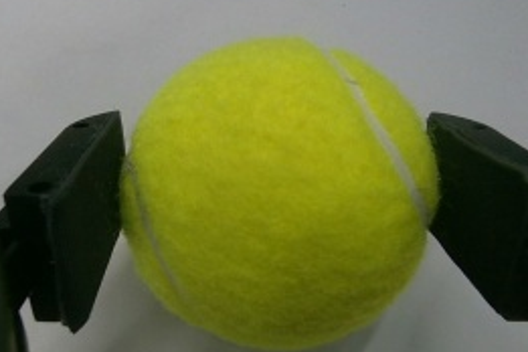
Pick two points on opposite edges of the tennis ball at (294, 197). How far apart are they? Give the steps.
True size ≈ 6.0 cm
Opposite edges: (130, 149), (425, 237)
Size in the image = √((425 − 130)² + (237 − 149)²) = 308 px
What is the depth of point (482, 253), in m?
0.087
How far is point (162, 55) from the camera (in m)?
0.153
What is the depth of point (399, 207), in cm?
7.9
